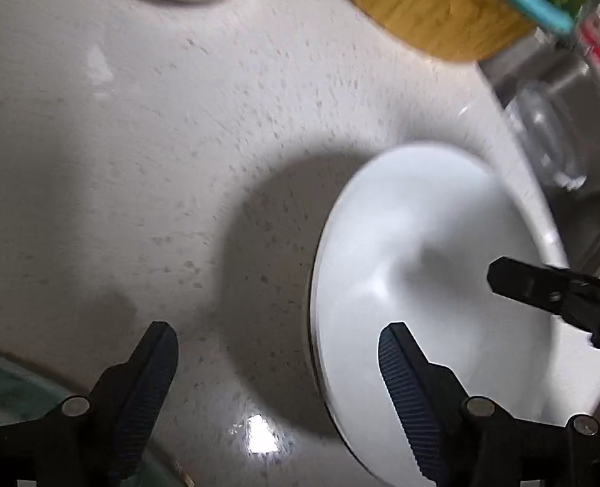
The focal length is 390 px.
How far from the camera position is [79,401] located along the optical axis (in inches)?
2.71

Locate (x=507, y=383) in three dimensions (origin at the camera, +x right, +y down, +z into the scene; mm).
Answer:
(135, 90, 212)

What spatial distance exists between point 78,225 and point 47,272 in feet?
0.090

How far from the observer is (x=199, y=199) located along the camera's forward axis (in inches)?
7.61

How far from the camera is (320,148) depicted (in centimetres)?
23.5

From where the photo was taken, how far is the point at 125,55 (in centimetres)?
19.3

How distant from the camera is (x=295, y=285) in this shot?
0.205 metres

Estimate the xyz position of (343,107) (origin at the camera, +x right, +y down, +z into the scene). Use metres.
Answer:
(0.031, -0.094, 0.255)

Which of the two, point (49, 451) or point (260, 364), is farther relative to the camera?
point (260, 364)

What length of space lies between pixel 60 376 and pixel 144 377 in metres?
0.095

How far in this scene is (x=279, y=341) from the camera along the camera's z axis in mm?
194

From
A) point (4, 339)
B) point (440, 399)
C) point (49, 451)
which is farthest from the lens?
point (4, 339)

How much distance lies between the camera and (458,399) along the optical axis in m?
0.078

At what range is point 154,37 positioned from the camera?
0.671ft

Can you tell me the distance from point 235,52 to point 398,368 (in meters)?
0.216

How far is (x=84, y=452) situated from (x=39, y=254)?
12.5cm

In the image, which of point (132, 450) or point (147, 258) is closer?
point (132, 450)
